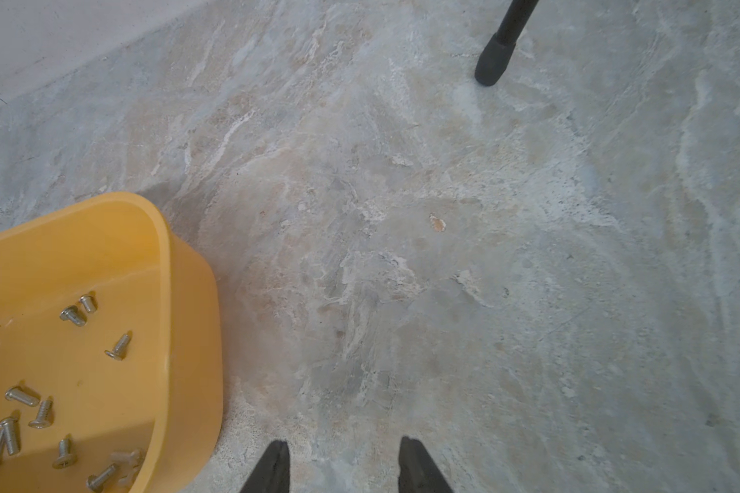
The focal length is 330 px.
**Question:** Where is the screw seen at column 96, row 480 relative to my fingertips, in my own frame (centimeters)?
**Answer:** The fingertips need to go 15.2 cm to the left, 11.2 cm down and 6.3 cm forward.

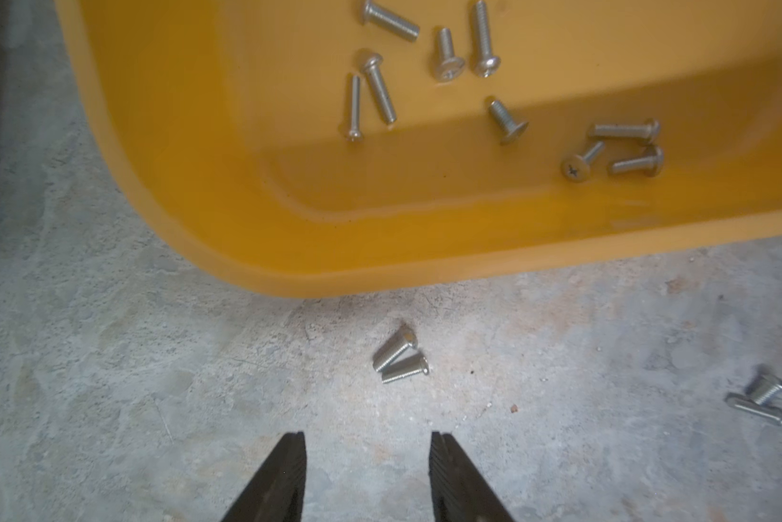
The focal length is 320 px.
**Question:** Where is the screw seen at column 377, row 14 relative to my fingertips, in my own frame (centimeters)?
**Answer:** The fingertips need to go 0.2 cm to the right, 11.1 cm up and 8.4 cm forward.

